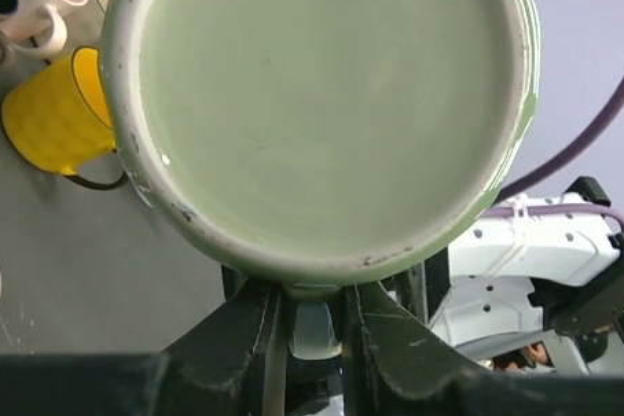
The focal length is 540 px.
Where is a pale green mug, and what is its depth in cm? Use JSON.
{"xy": [320, 44], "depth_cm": 8.8}
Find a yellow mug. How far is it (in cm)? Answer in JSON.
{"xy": [54, 116], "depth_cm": 43.4}
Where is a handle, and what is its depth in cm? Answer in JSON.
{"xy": [48, 48], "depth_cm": 44.3}
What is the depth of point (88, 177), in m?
0.530
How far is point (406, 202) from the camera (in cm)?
9.3
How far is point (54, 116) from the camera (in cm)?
43.4
